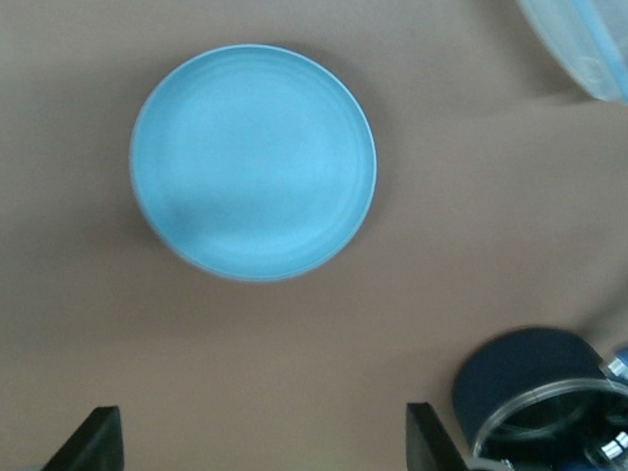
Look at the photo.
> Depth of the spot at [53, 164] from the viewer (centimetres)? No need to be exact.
41 cm
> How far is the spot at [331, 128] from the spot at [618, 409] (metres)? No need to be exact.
0.36 m
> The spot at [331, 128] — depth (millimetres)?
408 mm
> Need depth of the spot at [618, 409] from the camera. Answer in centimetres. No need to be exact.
45 cm
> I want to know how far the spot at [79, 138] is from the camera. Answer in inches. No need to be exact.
16 in
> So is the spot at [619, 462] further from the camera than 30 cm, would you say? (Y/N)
Y
